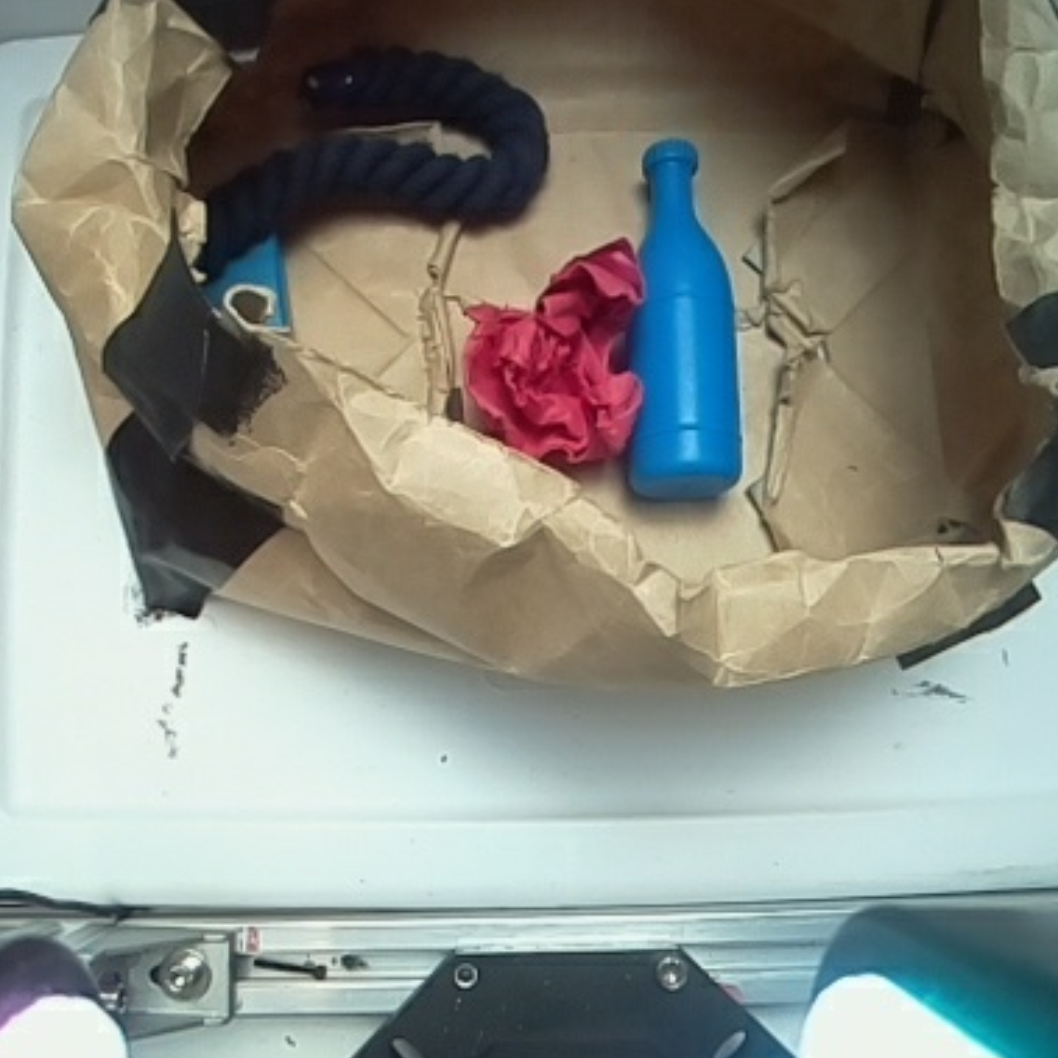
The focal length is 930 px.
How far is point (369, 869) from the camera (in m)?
0.295
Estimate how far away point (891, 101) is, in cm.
28.7
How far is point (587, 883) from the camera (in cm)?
29.1
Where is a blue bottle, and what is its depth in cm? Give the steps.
Position in the image: (685, 330)
Edges: (637, 319), (735, 319)
Span in the image = 735 − 637 = 98 px
Real span ≈ 2.9 cm
Depth = focal length × real span ÷ span in the image = 930 × 2.9 ÷ 98 = 27.5 cm
